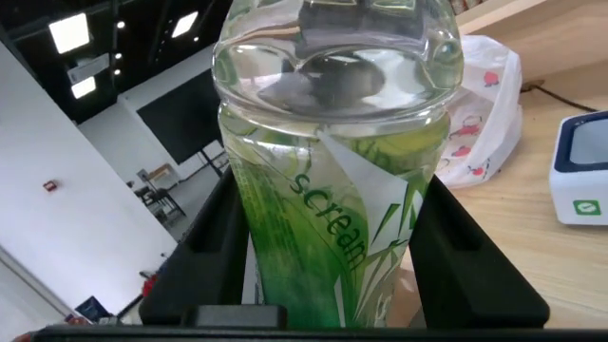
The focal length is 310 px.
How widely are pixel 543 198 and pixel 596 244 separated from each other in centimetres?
9.1

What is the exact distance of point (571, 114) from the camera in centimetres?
49.3

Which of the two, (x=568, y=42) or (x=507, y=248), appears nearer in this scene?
(x=507, y=248)

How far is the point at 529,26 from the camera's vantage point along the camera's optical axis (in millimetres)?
604

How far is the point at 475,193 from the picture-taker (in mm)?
475

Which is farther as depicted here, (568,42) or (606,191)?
(568,42)

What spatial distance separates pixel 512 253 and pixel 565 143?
0.136 metres

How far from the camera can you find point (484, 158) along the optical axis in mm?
459

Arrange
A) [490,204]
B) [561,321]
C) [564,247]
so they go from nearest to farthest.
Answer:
1. [561,321]
2. [564,247]
3. [490,204]

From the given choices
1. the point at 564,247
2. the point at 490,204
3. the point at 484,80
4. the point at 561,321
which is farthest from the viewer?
the point at 484,80

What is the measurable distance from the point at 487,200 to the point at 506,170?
0.070 meters

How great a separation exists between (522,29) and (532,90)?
0.125m

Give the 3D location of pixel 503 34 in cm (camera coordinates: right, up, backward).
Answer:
(42.2, 28.4, -64.5)

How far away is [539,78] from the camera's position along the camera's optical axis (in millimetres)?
630

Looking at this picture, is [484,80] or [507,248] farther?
[484,80]

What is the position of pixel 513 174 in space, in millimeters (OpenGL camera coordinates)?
(314, -7, -459)

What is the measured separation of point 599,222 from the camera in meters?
0.298

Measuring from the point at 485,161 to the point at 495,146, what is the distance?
0.026m

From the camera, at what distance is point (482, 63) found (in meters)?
0.508

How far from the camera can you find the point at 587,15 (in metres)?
0.539

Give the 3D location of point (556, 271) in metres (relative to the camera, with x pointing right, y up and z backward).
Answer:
(0.260, -0.104, -0.315)

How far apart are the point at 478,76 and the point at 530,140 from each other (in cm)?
14.3

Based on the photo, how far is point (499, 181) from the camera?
1.524 ft
